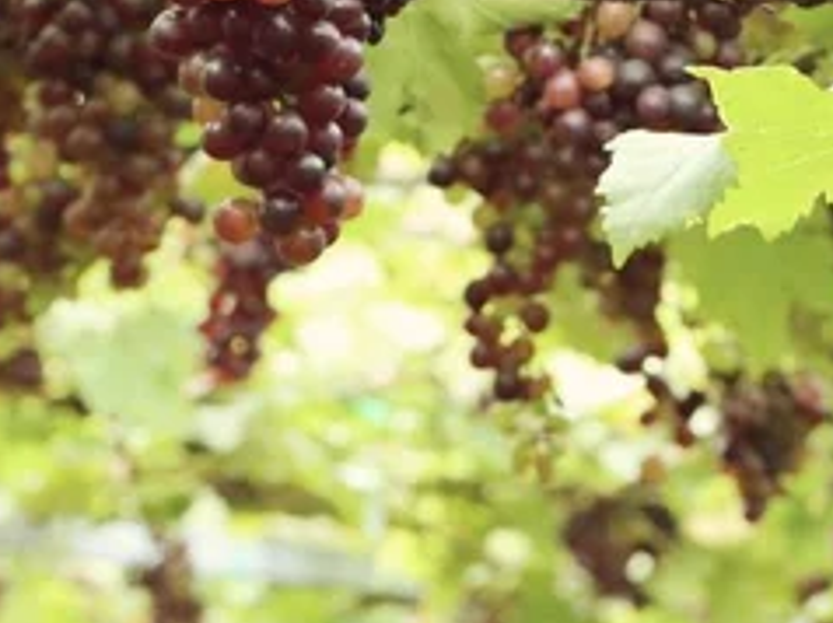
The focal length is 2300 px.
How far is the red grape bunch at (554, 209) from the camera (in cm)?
196.4
